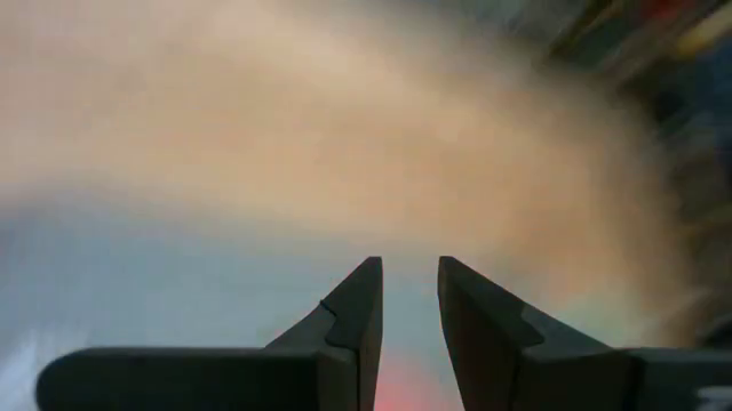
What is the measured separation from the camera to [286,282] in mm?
252

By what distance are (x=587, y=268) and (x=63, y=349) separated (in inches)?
16.26

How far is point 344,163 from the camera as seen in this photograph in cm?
29.0

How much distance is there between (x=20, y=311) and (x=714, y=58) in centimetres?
84.8

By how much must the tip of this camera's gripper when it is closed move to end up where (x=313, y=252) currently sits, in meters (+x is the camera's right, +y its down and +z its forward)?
(-0.050, 0.012, 0.155)

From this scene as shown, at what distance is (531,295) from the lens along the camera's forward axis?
0.329m

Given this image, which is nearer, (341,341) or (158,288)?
(341,341)

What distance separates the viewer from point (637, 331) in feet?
1.198

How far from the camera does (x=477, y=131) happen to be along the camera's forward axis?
0.350m

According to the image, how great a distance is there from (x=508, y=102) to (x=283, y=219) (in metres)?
0.259

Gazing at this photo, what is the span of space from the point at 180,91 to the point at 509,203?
0.936 feet

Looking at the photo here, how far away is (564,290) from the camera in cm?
34.4

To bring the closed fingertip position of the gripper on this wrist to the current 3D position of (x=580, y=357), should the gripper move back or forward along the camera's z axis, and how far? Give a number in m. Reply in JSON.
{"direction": "back", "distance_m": 0.065}

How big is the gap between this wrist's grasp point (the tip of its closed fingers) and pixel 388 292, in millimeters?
175

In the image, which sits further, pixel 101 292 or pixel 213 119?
pixel 213 119

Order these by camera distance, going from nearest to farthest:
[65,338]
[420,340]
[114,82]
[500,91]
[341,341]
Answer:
[341,341], [65,338], [114,82], [420,340], [500,91]

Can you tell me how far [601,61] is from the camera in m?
0.452

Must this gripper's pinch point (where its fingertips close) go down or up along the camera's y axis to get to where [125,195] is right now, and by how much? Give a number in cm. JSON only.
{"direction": "up", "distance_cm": 2.7}

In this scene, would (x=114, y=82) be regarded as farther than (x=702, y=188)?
No

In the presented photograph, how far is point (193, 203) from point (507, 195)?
26.4 cm

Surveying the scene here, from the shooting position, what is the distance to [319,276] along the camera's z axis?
0.857ft

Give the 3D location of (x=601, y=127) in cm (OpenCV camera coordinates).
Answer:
(26.5, -9.4, 42.1)

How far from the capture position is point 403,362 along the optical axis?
27.0 cm

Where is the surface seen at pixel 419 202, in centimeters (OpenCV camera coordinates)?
(4.1, -0.5, 30.8)

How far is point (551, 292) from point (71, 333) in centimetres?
35.8

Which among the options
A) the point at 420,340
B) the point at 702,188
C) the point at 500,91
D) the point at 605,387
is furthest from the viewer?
the point at 702,188

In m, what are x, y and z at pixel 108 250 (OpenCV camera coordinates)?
(-0.153, 0.024, 0.215)
